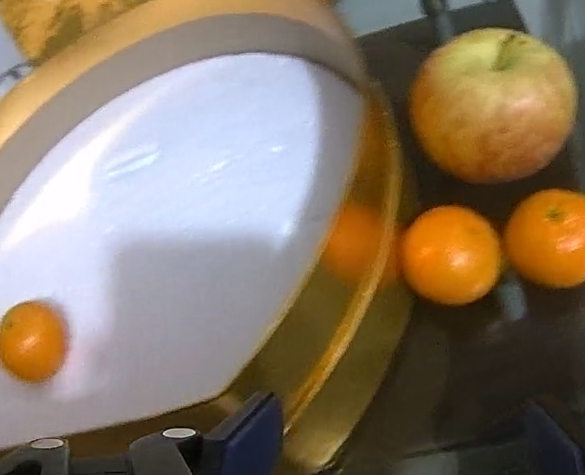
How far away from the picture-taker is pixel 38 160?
0.481 m

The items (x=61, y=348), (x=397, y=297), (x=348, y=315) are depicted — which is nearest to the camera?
(x=348, y=315)

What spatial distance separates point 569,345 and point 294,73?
244 millimetres

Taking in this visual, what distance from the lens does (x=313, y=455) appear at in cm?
24.7

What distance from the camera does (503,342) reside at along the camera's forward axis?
27.0 cm

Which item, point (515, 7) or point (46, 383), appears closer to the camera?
point (46, 383)

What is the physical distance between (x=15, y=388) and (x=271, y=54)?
280mm

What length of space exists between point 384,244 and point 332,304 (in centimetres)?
4.1

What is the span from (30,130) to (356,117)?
0.281 m

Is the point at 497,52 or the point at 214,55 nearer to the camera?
the point at 497,52

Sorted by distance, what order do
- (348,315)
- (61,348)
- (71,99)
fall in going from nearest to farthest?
(348,315) < (61,348) < (71,99)

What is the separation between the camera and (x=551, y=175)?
1.039 feet

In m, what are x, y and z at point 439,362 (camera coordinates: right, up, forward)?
(0.068, -0.059, 0.276)

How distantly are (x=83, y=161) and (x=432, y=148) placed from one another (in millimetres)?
284

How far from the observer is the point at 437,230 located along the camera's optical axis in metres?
0.258

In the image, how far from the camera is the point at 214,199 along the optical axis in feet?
1.179

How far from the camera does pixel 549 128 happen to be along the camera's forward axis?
253mm

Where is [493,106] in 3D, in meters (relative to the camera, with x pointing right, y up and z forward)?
(0.086, 0.058, 0.252)

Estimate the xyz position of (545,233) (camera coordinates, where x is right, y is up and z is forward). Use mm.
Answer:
(104, 2, 236)

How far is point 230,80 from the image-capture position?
1.384ft

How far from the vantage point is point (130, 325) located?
333 mm

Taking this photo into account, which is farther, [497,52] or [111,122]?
[111,122]

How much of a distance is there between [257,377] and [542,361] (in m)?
0.137
